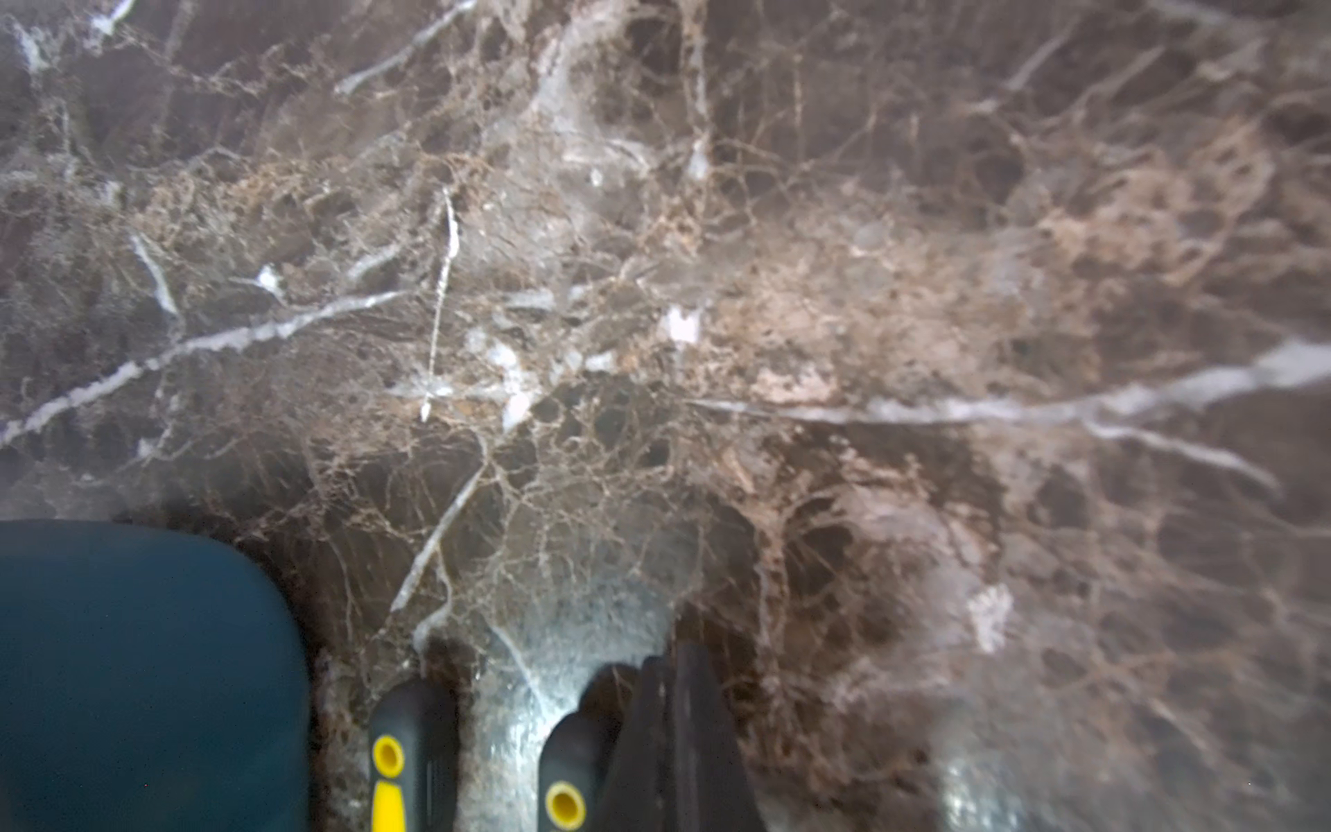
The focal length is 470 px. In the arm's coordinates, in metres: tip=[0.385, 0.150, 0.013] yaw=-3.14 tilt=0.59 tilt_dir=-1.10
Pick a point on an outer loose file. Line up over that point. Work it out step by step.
Outer loose file: pixel (568, 777)
Where the gripper would land: (670, 671)
Offset right in the picture ≈ -0.017 m
Offset up in the picture ≈ -0.015 m
Picture right, in the arm's axes = (cos(yaw), sin(yaw)) = (cos(-3.14), sin(-3.14)) = (-1.000, -0.002)
Picture up, in the arm's axes = (-sin(yaw), cos(yaw)) = (0.002, -1.000)
Move = offset right × picture right + offset up × picture up = -0.017 × (-1.000, -0.002) + (-0.015) × (0.002, -1.000) = (0.017, 0.015) m
Goal = tip + move = (0.385, 0.150) + (0.017, 0.015) = (0.402, 0.165) m
Distance to move = √(0.017² + 0.015²) = 0.023 m
Lined up to begin with (within 0.02 m)? 0.023 ≥ 0.02, so no
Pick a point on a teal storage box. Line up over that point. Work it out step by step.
Teal storage box: pixel (145, 684)
Where the gripper would land: (670, 671)
Offset right in the picture ≈ -0.092 m
Offset up in the picture ≈ 0.002 m
Picture right, in the arm's axes = (cos(yaw), sin(yaw)) = (cos(-3.14), sin(-3.14)) = (-1.000, -0.002)
Picture up, in the arm's axes = (-sin(yaw), cos(yaw)) = (0.002, -1.000)
Move = offset right × picture right + offset up × picture up = -0.092 × (-1.000, -0.002) + 0.002 × (0.002, -1.000) = (0.092, -0.002) m
Goal = tip + move = (0.385, 0.150) + (0.092, -0.002) = (0.477, 0.148) m
Distance to move = √(0.092² + (-0.002)²) = 0.092 m
Lined up to begin with (within 0.02 m)? 0.092 ≥ 0.02, so no
